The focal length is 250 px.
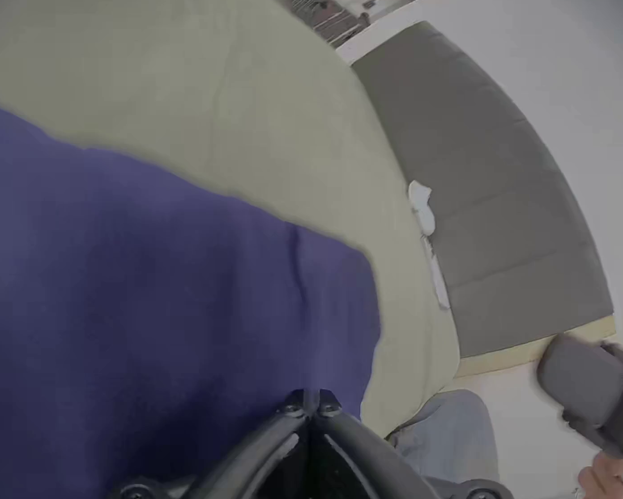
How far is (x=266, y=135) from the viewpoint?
0.247 m

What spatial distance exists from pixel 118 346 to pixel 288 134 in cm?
27.0

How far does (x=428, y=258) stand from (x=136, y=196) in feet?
1.680

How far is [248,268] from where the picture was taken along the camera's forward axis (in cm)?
15.3

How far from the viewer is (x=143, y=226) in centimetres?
11.1

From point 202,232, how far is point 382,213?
321 millimetres

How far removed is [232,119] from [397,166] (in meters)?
0.509

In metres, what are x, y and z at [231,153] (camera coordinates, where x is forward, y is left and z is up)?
(0.200, 0.066, 0.082)

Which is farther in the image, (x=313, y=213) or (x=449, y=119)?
(x=449, y=119)

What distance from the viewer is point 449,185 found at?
555mm

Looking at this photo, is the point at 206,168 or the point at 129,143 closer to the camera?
the point at 129,143

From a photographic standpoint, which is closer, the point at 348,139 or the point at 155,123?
the point at 155,123

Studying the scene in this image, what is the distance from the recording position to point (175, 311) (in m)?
0.110

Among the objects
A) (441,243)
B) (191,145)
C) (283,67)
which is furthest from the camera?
(441,243)

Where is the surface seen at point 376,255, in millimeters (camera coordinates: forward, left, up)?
(322, -83, -6)

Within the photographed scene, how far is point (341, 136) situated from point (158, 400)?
0.420 meters

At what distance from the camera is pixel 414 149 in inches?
25.15

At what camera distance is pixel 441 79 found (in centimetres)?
60.3

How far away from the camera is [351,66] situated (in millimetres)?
896

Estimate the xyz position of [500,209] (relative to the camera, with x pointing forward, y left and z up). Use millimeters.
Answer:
(462, -412, 104)

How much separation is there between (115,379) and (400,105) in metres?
0.874

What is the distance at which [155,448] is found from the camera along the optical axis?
76 millimetres

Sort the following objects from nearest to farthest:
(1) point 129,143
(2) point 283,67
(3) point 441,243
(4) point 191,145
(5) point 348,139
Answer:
1. (1) point 129,143
2. (4) point 191,145
3. (2) point 283,67
4. (5) point 348,139
5. (3) point 441,243
